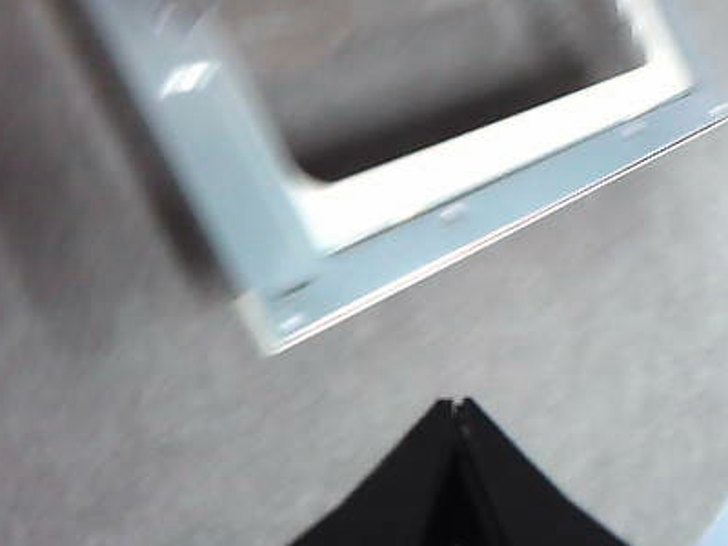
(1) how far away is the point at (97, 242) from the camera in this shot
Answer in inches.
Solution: 10.6
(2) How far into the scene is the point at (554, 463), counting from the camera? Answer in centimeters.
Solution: 35.4
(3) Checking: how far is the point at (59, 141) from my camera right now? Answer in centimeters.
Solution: 27.0
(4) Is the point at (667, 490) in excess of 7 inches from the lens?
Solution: yes
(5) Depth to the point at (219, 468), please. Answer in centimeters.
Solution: 27.4
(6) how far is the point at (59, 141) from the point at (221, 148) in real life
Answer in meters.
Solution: 0.056
